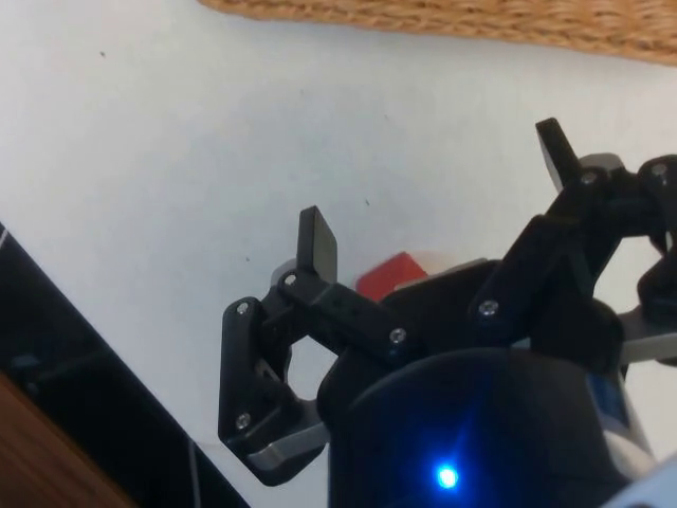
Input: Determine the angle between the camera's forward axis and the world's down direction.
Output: 40 deg
